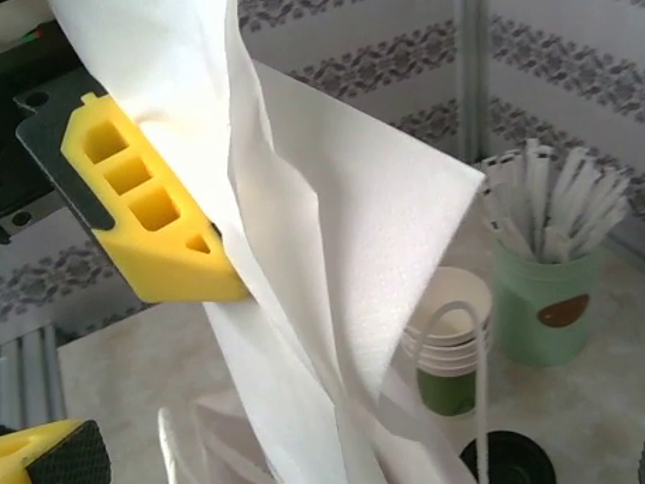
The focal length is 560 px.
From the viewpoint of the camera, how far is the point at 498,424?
0.566 m

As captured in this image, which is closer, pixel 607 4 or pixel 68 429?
pixel 68 429

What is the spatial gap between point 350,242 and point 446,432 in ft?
1.653

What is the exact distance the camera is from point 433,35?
32.83 inches

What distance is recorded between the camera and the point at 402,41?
816 millimetres

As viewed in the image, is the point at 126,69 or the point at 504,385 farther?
the point at 504,385

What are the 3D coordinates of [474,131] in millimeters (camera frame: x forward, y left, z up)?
(945, -265, 192)

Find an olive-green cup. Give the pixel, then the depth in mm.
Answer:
[450, 391], 535 mm

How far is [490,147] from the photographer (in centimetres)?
95.1

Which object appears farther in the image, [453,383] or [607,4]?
[607,4]

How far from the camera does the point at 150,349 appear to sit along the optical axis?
29.28 inches

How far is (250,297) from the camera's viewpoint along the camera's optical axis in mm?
156

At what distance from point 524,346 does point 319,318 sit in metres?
0.531

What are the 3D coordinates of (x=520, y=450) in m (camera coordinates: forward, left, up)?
(0.509, -0.187, -0.198)

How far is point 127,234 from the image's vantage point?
144 mm

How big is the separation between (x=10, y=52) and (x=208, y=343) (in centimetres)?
60.3

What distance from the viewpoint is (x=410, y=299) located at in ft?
0.398

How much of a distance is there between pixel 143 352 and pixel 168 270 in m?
0.641
